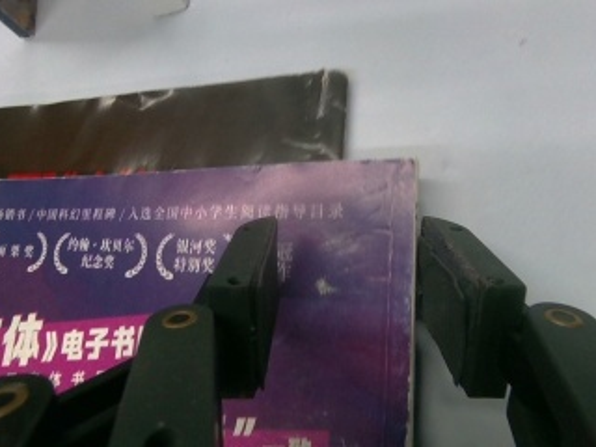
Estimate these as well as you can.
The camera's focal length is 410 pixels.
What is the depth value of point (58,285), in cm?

12.7

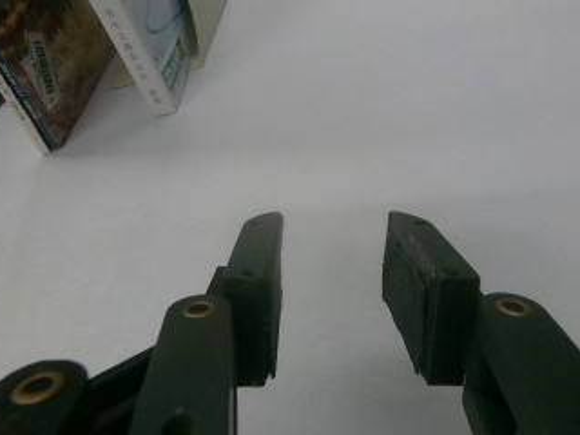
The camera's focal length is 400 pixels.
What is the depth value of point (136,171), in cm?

23.7

